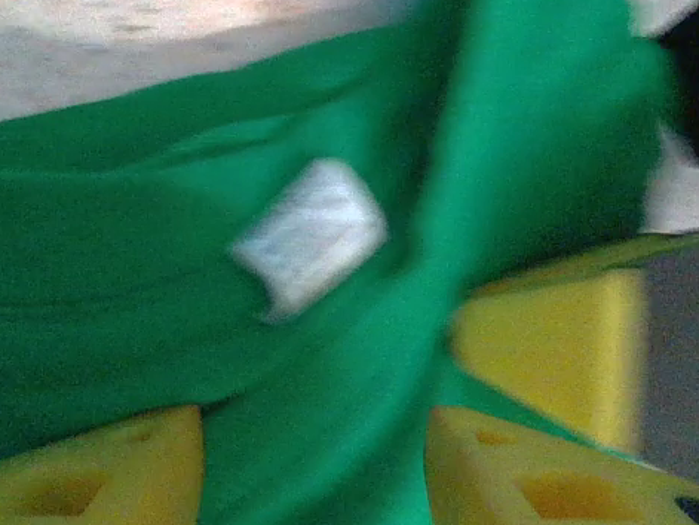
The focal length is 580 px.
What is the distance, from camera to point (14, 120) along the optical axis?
0.10 m

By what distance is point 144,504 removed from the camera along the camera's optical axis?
0.07m

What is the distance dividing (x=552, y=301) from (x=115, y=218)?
0.09 metres

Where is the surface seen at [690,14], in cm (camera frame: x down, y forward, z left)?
(-6.8, 16.1, -9.3)

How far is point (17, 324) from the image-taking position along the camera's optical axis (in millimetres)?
92

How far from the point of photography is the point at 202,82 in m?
0.12

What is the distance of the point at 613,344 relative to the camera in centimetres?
11.5

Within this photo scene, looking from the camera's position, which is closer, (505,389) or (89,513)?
(89,513)

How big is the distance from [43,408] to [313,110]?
0.261 ft

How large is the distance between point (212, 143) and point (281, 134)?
15 mm

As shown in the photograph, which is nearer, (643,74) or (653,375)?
(653,375)

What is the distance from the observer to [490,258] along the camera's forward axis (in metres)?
0.15

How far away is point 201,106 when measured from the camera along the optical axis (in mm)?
120

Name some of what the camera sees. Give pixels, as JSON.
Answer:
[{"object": "small white neck label", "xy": [307, 238]}]

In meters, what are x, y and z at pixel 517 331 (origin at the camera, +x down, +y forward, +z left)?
(0.015, 0.127, -0.036)

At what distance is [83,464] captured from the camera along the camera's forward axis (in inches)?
2.76

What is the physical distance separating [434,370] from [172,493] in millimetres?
73
